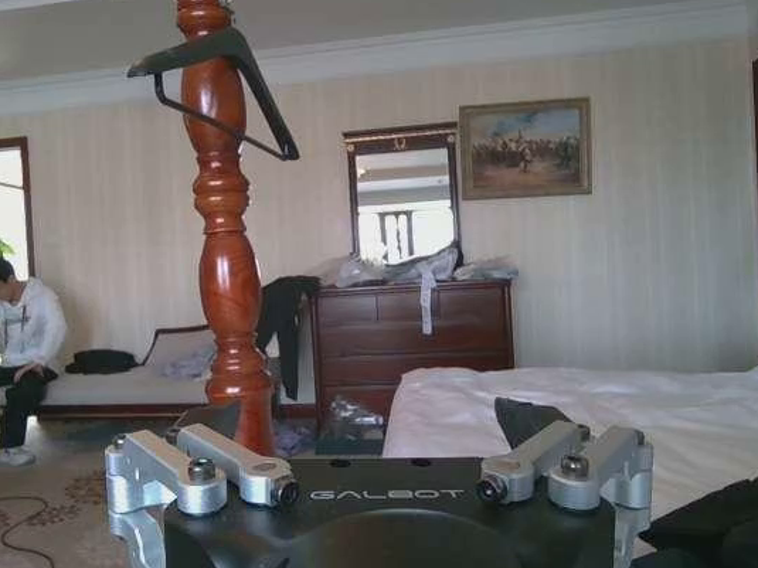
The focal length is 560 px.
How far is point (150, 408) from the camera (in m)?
3.22
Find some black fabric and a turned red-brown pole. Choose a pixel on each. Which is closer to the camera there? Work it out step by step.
Black fabric: pixel (99, 360), depth ~ 379.9 cm
Turned red-brown pole: pixel (213, 87), depth ~ 69.0 cm
Compare the depths: 69.0 < 379.9
Closer to the camera: turned red-brown pole
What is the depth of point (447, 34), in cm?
365.5
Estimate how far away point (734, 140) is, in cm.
343.3
